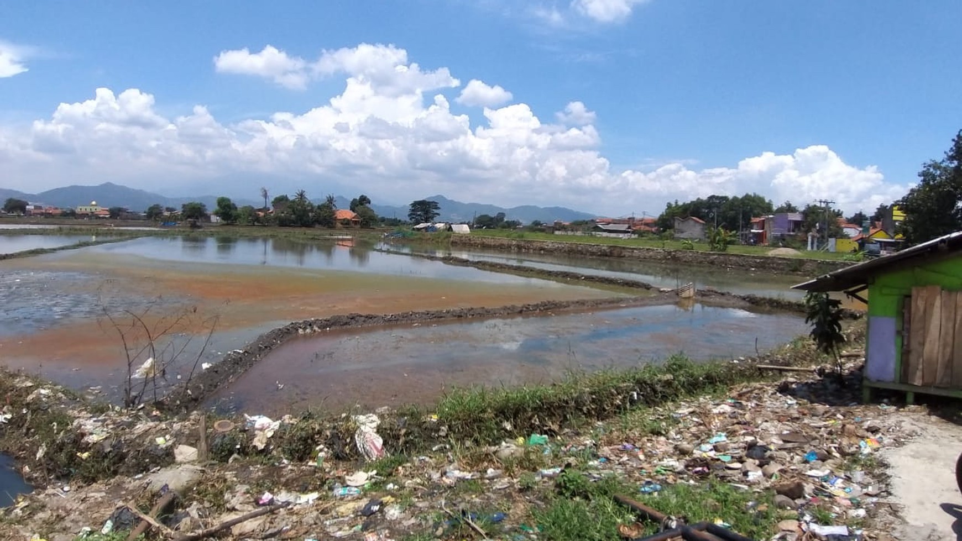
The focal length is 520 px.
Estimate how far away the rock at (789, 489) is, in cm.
455.9
